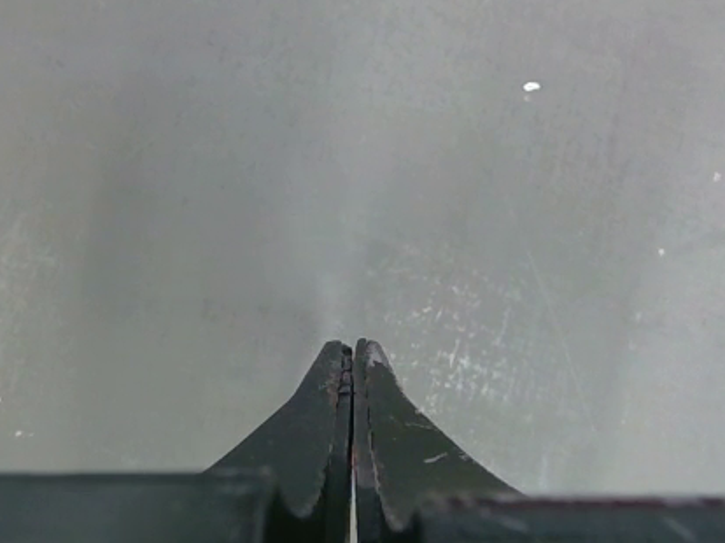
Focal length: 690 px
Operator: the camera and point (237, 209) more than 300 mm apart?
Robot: Nope.
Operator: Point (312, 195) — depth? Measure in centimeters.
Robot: Approximately 17 cm.
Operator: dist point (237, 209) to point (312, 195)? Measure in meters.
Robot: Approximately 0.02 m.
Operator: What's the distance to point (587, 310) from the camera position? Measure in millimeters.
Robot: Approximately 188 mm.
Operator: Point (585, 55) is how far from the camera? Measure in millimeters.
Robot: Approximately 183 mm.
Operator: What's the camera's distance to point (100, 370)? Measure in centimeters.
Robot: Approximately 16 cm.
